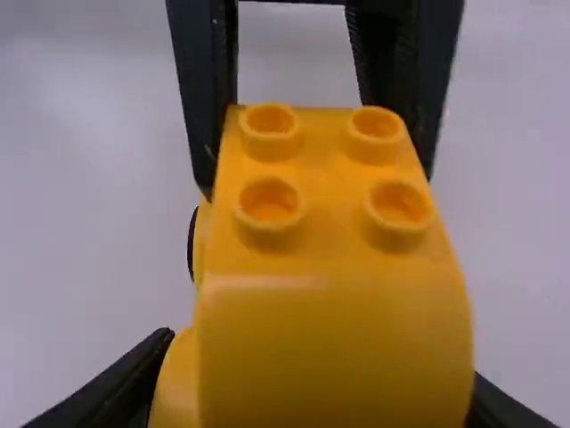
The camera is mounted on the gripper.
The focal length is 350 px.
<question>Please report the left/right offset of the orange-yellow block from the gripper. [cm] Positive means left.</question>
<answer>-0.5</answer>
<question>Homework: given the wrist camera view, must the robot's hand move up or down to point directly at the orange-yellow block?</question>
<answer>up</answer>
